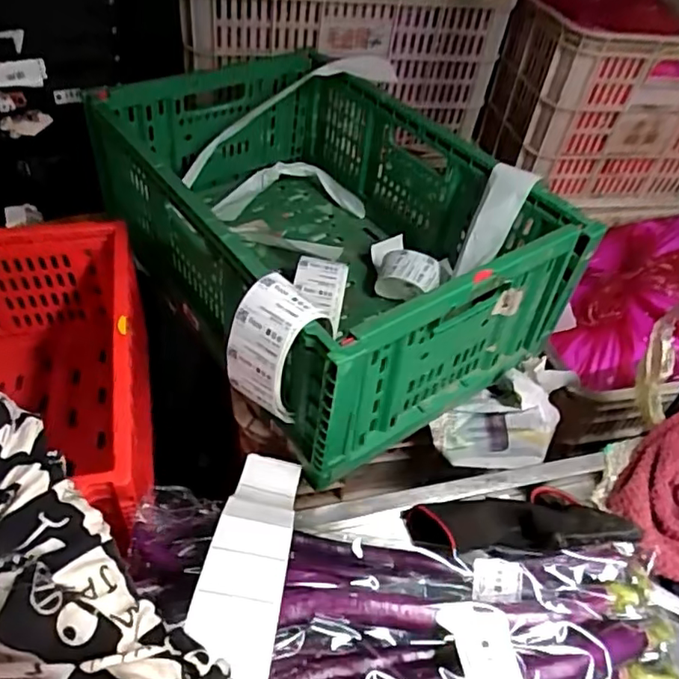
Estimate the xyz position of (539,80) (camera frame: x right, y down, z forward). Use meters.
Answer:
(0.345, -0.448, 1.007)

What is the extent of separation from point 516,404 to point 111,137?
63.2cm

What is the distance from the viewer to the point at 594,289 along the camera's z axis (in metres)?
1.05

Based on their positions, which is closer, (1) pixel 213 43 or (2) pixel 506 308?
(2) pixel 506 308

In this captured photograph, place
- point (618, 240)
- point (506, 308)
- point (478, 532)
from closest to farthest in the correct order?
point (478, 532), point (506, 308), point (618, 240)

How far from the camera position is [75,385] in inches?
35.29

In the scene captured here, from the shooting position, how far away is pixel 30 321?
0.86 m

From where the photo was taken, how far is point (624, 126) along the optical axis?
1025mm

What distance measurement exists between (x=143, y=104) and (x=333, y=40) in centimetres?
35.9

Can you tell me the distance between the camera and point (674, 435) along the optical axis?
0.60 metres

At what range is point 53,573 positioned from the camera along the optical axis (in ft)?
0.95

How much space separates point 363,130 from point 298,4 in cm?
22.5

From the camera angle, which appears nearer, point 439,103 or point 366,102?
point 366,102

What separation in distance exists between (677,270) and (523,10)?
52.3cm

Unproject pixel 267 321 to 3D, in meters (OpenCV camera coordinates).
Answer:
(-0.066, -0.016, 0.531)

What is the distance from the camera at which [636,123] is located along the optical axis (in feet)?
3.36

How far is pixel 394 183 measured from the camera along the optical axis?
89.7cm

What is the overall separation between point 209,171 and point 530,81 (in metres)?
0.59

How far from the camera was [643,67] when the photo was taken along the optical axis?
0.95m

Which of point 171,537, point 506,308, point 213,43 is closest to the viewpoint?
point 171,537

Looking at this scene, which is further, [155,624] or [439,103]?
[439,103]

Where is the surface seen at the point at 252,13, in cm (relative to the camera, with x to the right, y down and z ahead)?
(-14.6, -54.7, 96.3)

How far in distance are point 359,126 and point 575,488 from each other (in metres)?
0.62
